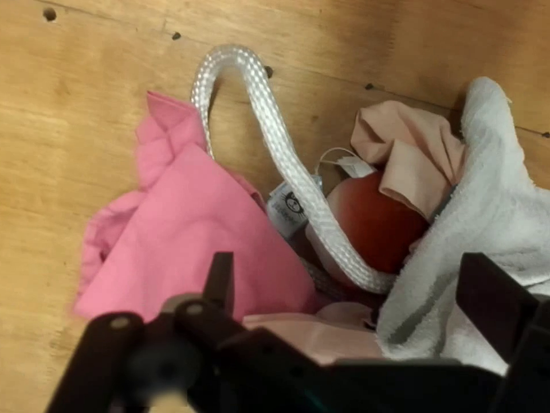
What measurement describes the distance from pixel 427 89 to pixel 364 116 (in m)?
0.062

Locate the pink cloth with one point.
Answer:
(210, 217)

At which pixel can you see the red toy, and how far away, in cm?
[384,221], 25.7 cm

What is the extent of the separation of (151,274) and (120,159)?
9.3 cm

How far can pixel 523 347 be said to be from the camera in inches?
3.64

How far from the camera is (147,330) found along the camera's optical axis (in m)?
0.111

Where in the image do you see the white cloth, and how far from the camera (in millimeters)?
(507, 223), 245 millimeters

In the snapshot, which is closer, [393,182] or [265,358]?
[265,358]

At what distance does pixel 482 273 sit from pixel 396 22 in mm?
237

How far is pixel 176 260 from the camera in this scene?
271mm

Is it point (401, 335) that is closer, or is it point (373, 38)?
point (401, 335)

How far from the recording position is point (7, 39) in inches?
11.70

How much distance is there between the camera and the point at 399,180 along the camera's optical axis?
25.0 centimetres

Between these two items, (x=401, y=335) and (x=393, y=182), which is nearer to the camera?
(x=401, y=335)

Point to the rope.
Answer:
(276, 135)

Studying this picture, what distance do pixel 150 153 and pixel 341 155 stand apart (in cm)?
14.1

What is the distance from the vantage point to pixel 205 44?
307 millimetres

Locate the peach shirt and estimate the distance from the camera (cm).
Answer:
[313,338], 23.7 cm

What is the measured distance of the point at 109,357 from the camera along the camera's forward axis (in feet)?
0.306

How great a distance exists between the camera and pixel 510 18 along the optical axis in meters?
0.322

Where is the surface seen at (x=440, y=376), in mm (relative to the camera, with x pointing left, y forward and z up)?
(-36, 93, -37)

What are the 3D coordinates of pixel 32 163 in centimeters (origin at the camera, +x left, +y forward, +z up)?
(17.7, 30.5, 3.2)
